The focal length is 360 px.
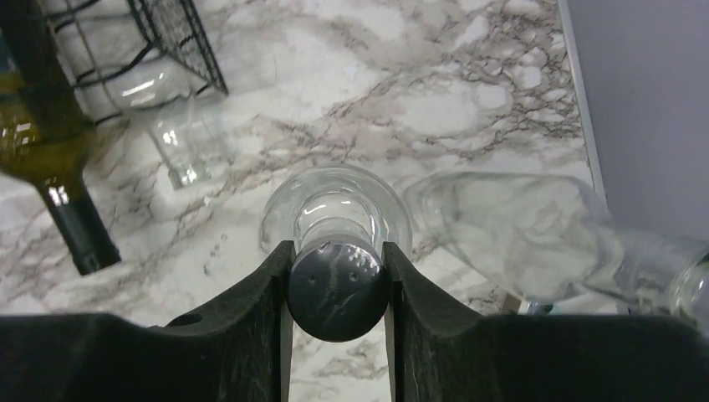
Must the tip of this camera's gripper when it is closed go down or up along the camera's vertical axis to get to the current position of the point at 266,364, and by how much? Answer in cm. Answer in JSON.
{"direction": "down", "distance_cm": 2.0}

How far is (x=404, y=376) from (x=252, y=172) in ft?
0.93

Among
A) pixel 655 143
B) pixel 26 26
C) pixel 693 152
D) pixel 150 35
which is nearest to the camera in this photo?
pixel 150 35

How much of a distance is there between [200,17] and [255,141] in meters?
0.12

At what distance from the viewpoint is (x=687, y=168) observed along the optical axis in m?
0.32

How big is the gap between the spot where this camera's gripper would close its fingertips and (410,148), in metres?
0.22

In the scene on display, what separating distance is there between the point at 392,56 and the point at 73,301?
1.221 feet

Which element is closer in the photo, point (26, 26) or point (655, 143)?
point (26, 26)

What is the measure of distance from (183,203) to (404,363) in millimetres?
305

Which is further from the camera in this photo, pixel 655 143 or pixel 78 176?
pixel 655 143

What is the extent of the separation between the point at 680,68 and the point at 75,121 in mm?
484

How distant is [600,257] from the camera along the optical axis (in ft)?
0.45

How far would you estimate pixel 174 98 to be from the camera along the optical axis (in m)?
0.32

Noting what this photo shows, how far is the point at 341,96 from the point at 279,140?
70 mm

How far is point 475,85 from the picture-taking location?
0.35 meters

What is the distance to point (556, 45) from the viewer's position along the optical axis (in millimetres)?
354

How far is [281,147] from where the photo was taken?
33.6cm

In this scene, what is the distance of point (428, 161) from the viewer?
35.3cm

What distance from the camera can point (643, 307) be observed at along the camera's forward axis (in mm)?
112

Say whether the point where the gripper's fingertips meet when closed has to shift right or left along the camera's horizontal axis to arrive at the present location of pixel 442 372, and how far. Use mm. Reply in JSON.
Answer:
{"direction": "right", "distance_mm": 18}

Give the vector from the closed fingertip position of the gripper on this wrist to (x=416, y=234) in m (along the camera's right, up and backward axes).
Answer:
(0.065, -0.012, -0.209)

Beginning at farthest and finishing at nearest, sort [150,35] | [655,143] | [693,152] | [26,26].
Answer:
[655,143] > [693,152] > [26,26] > [150,35]

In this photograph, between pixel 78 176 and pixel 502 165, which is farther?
pixel 502 165

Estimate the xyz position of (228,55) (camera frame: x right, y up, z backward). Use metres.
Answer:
(-0.114, 0.132, -0.323)

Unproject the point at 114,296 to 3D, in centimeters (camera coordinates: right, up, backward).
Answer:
(-22.5, -8.6, -33.4)

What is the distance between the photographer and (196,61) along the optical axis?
0.32 m

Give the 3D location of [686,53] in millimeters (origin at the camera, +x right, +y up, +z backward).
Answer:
(270, 122, -293)
